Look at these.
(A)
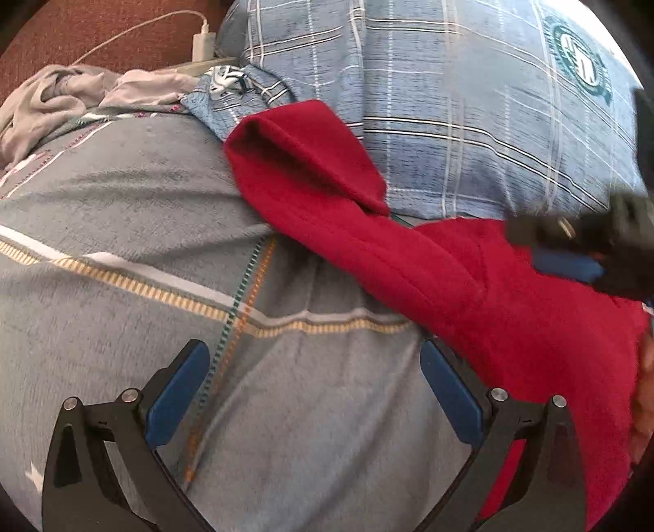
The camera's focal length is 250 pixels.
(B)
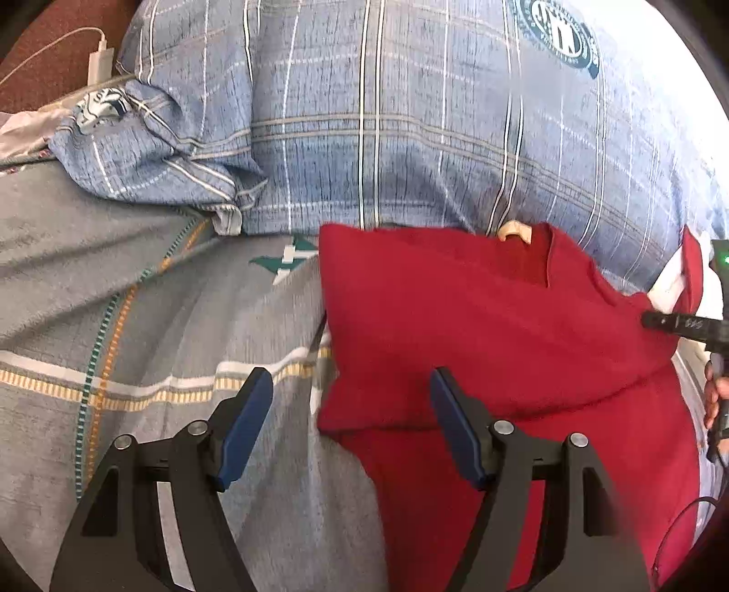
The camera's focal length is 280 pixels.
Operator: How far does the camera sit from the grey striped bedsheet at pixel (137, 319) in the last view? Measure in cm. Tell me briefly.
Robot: Depth: 13.7 cm.
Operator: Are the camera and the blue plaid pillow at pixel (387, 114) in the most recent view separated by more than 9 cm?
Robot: Yes.
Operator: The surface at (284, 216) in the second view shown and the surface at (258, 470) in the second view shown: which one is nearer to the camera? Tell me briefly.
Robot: That would be the surface at (258, 470) in the second view shown.
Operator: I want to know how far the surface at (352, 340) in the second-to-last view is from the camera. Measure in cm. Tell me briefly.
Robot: It's roughly 15.7 cm from the lens.
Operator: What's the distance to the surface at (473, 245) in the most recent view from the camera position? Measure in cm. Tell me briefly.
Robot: Its depth is about 23.3 cm.
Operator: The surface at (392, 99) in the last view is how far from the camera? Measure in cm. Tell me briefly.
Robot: I'd estimate 20.6 cm.
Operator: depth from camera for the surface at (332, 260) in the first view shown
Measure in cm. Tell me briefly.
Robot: 15.6 cm from the camera.
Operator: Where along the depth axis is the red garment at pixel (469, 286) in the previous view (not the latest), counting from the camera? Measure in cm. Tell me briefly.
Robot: It's roughly 14.9 cm from the lens.
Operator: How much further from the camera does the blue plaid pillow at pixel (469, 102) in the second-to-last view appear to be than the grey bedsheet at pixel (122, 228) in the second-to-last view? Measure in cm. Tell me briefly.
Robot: Roughly 9.4 cm farther from the camera.
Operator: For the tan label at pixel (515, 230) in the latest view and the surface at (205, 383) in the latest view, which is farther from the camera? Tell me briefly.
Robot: That would be the tan label at pixel (515, 230) in the latest view.
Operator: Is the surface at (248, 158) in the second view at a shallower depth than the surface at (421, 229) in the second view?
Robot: Yes.
